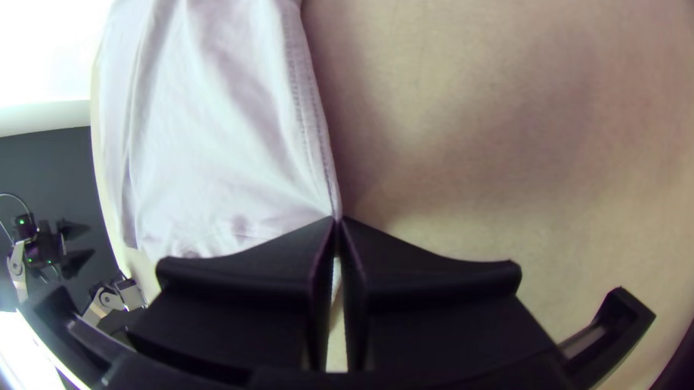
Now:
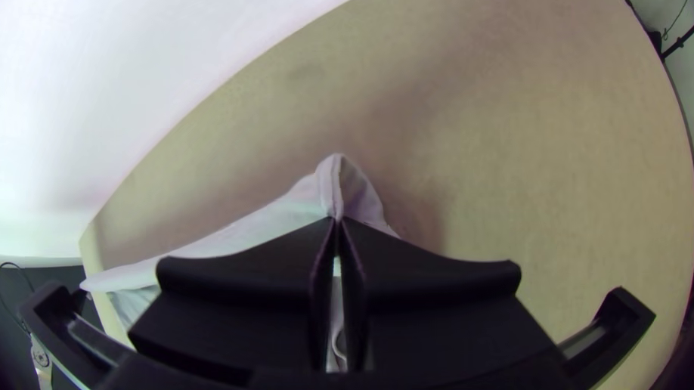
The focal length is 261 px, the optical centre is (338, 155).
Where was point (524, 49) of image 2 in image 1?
out of view
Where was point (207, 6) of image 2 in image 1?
out of view
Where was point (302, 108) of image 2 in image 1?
out of view
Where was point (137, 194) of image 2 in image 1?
out of view
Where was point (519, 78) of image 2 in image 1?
out of view
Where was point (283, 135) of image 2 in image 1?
out of view
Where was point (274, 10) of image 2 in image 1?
out of view
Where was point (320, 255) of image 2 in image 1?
on the gripper
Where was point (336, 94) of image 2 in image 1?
out of view
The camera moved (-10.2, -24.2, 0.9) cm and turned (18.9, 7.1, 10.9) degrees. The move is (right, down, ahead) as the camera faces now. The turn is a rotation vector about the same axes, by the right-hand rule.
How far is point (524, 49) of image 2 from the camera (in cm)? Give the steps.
In image 1: out of view, so can't triangulate
Estimated depth: about 13.0 cm
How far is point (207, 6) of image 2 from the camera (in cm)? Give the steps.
In image 1: out of view, so can't triangulate
Estimated depth: about 15.8 cm
